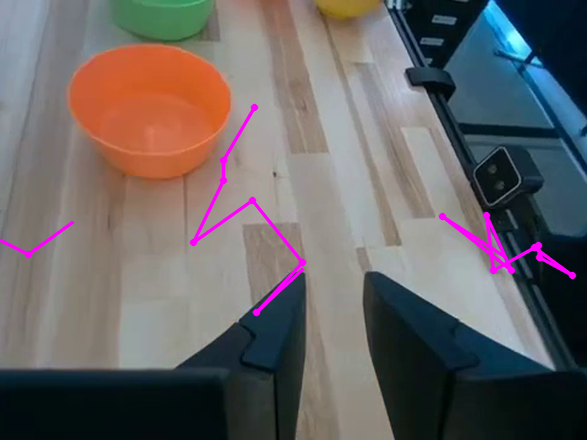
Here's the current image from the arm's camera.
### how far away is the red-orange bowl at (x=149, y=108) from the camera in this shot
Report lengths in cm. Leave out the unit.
35.2

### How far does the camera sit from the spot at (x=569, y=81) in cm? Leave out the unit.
206.5

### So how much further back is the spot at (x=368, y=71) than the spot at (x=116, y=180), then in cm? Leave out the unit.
14.4

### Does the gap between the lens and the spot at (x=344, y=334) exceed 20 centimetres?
Yes.

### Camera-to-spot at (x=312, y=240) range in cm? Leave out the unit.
32.1

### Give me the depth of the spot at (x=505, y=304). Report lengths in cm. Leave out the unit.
32.7

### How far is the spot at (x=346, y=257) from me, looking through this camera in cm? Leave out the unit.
31.9

